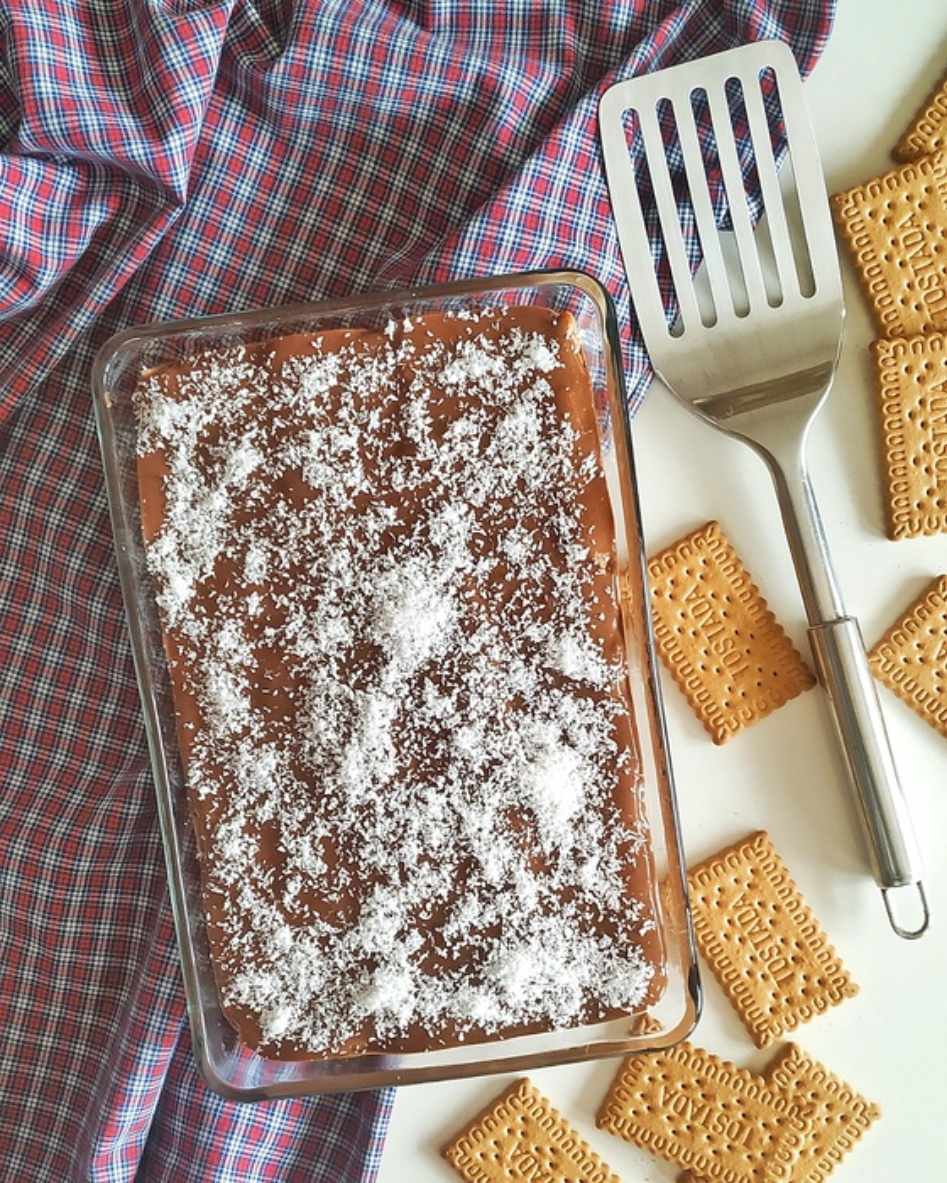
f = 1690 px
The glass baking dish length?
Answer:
25.8 cm
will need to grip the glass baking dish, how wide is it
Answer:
16.8 cm
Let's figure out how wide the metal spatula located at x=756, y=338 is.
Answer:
6.5 cm
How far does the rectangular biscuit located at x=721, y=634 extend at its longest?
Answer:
7.0 cm
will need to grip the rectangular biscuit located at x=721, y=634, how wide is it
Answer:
4.2 cm
